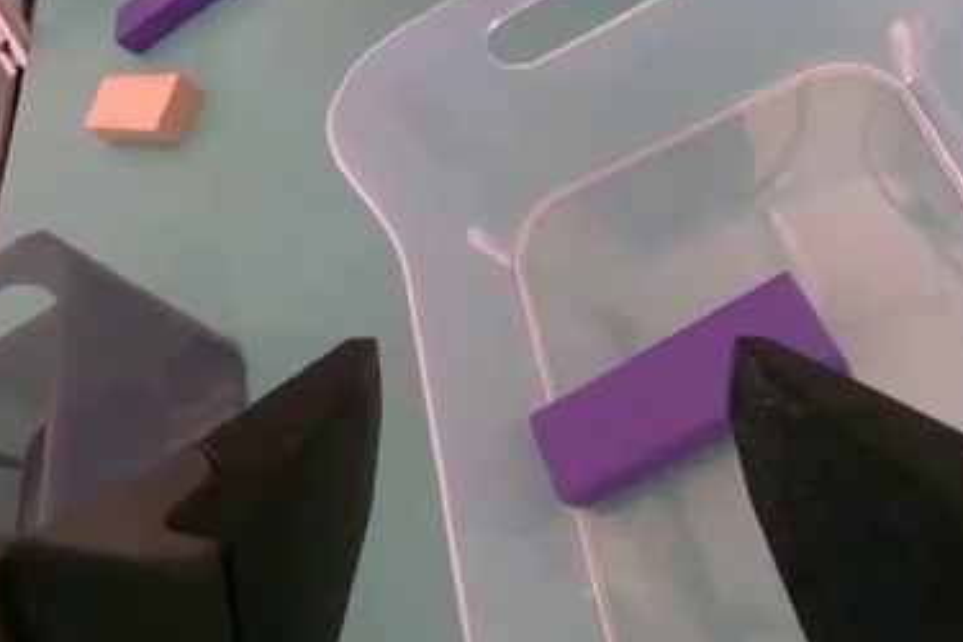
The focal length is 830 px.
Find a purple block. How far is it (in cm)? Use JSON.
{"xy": [697, 386], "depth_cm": 19.5}
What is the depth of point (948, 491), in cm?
6.5
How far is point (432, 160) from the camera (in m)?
0.223
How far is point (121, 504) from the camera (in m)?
0.062
